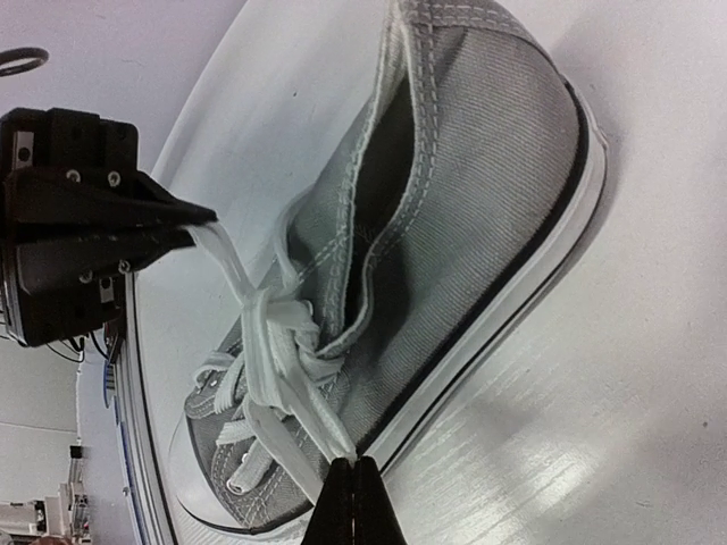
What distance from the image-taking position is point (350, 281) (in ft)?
0.362

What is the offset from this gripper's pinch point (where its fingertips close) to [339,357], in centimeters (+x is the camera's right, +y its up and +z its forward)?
(-0.7, 2.7, 1.6)

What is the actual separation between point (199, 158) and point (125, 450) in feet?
1.086

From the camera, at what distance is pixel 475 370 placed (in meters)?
0.121

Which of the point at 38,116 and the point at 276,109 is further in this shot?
the point at 276,109

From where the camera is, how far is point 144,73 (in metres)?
0.463

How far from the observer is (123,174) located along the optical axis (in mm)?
149

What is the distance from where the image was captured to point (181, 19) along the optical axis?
436mm

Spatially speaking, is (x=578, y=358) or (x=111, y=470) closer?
(x=578, y=358)

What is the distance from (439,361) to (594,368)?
0.149ft

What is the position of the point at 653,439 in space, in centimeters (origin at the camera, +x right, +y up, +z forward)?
(7.9, -4.4, 7.6)

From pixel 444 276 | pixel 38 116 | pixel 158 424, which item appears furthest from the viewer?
pixel 158 424

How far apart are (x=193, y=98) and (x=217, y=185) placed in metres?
0.267

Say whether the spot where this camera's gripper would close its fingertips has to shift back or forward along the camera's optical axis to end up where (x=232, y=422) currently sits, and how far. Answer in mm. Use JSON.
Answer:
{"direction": "forward", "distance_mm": 36}

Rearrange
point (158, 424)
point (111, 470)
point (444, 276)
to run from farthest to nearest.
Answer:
point (111, 470) → point (158, 424) → point (444, 276)

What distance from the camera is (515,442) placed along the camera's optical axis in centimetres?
10.5

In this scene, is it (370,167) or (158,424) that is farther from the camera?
(158,424)

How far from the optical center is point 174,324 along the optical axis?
0.326 metres

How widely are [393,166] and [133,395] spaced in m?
0.397

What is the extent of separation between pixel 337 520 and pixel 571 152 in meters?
0.095

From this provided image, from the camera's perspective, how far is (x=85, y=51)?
0.398m

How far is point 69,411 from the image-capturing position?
1.359 metres

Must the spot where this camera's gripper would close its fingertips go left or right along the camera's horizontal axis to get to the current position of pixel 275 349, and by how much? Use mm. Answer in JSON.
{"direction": "left", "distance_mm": 23}

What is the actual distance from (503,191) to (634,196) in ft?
0.157

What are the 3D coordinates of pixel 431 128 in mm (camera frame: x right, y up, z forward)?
(18, 35, 89)

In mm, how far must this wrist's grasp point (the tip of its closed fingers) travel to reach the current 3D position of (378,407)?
20

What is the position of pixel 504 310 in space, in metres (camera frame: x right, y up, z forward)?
(0.039, -0.010, 0.097)
